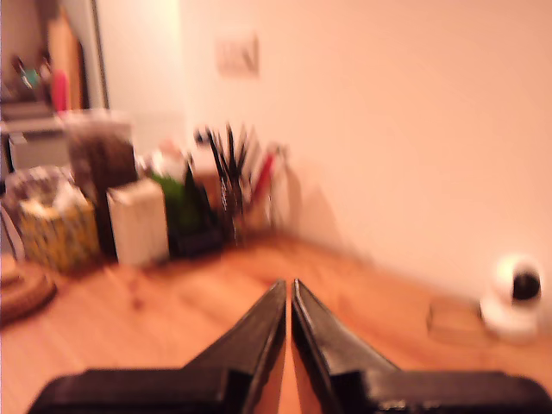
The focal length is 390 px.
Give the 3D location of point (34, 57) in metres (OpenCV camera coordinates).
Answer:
(-2.044, -1.244, 3.264)

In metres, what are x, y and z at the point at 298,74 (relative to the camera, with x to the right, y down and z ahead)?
(0.039, -0.297, 0.879)

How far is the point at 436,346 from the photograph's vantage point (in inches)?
23.78

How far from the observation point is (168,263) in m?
0.854

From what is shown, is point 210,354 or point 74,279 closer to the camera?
point 210,354

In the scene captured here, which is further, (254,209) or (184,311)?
(254,209)

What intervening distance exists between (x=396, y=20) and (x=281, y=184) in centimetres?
45.0

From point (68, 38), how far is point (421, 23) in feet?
10.906

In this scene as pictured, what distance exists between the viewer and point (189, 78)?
114.1cm

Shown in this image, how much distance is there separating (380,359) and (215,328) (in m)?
0.592

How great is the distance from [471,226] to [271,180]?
48.3cm

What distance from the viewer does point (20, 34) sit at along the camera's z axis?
3177 millimetres

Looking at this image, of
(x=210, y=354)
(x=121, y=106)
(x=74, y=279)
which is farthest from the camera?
(x=121, y=106)

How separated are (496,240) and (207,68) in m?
0.822

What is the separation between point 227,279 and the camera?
0.785m

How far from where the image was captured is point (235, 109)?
1.041 m

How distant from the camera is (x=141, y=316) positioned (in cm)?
66.6

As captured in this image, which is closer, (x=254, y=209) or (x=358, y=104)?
(x=358, y=104)

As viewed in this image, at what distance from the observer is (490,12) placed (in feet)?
1.977

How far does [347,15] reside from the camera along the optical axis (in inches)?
30.20

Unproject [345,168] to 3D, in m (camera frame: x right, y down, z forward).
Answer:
(0.139, -0.084, 0.854)

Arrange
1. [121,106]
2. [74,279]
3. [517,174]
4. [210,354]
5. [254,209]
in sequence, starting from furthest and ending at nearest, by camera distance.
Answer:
1. [121,106]
2. [254,209]
3. [74,279]
4. [517,174]
5. [210,354]

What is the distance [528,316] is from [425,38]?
49.0 centimetres
